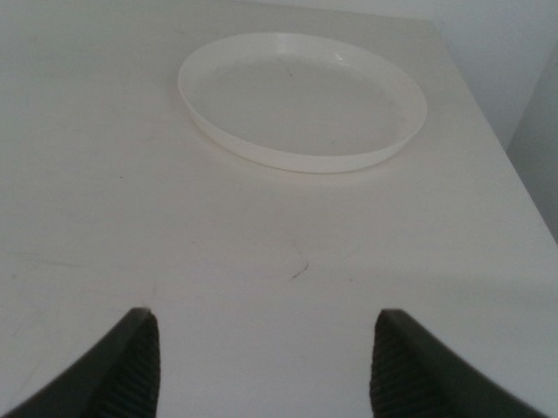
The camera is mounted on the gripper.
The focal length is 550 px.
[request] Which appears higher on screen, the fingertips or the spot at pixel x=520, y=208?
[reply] The spot at pixel x=520, y=208 is higher in the frame.
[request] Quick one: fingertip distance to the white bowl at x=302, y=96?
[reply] I'd put it at 34.9 centimeters.
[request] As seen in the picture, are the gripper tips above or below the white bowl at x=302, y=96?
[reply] The gripper tips appear below the white bowl at x=302, y=96 in the picture.
